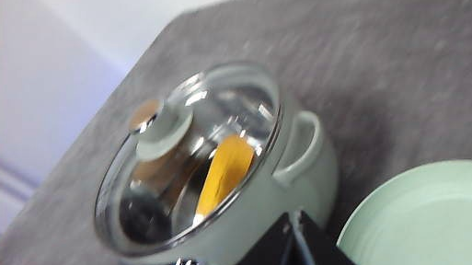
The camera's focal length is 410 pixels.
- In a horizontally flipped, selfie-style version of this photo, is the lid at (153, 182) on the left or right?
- Right
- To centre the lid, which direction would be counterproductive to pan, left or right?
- Right
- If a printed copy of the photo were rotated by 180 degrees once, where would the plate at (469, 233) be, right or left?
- Left
